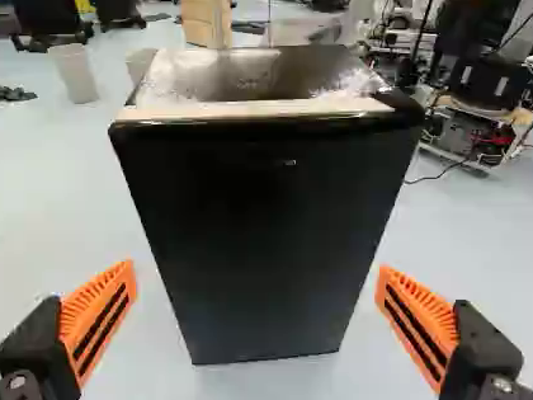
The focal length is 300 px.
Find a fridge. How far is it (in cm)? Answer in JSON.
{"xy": [267, 229], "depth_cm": 57.1}
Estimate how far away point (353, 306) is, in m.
0.791
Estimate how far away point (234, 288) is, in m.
0.692
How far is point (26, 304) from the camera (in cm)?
110.6
